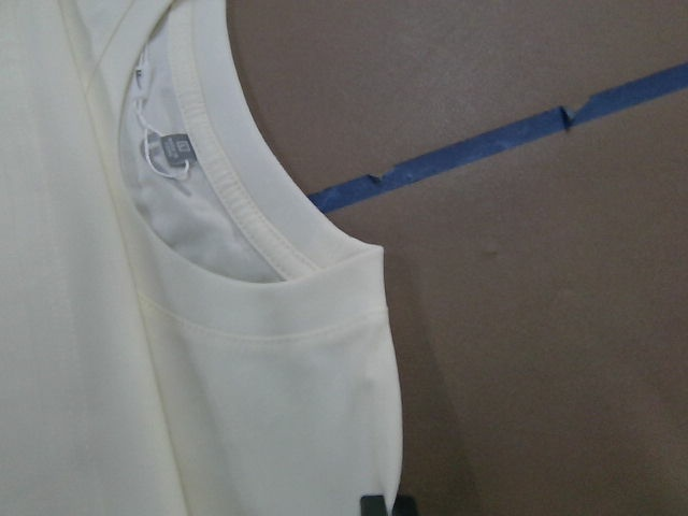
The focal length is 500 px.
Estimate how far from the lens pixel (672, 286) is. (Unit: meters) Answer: around 0.166 m
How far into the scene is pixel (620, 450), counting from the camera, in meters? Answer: around 0.154 m
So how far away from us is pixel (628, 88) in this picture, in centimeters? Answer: around 19.2 cm
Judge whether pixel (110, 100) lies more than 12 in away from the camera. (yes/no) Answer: no
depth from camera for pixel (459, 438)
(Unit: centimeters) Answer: around 16.2 cm
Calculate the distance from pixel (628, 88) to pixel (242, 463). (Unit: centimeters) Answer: around 20.0 cm
